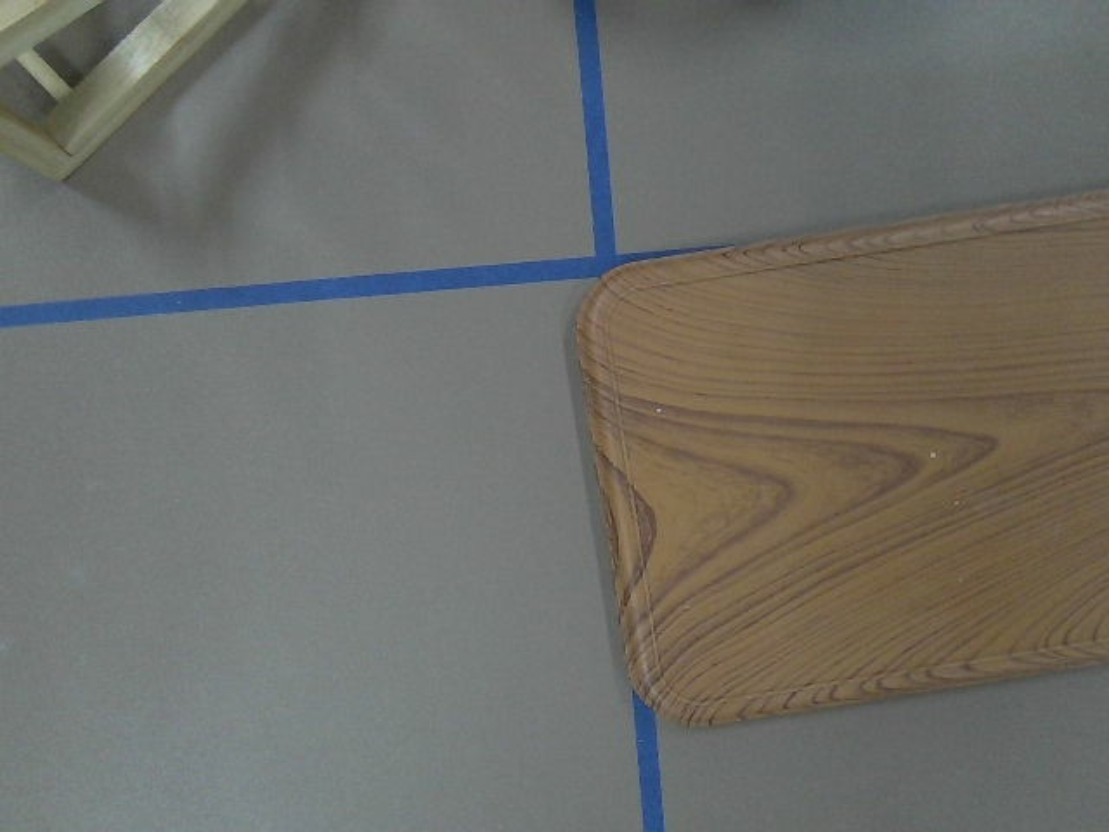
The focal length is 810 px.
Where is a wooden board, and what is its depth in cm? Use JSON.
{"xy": [849, 425], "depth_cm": 37.0}
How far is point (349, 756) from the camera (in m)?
0.381
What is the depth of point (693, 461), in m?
0.370
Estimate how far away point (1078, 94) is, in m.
0.381
